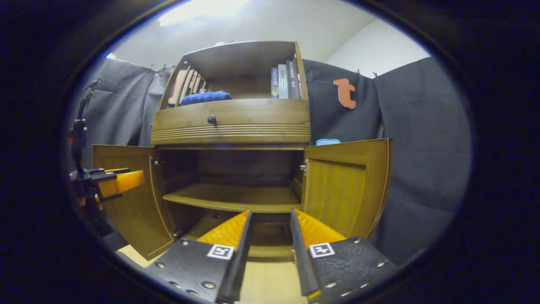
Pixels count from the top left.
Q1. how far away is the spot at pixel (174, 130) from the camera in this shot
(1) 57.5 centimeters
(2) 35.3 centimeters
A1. (2) 35.3 centimeters

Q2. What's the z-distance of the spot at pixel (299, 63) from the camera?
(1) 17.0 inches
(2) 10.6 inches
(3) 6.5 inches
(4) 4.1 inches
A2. (1) 17.0 inches

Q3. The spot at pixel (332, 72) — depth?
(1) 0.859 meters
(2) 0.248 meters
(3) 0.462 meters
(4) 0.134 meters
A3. (1) 0.859 meters

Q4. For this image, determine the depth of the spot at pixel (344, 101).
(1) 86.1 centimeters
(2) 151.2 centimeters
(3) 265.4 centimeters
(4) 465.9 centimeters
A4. (1) 86.1 centimeters

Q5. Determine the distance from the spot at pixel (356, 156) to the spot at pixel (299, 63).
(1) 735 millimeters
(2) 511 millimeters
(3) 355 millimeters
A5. (2) 511 millimeters

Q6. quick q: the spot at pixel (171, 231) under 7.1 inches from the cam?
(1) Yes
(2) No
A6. (2) No

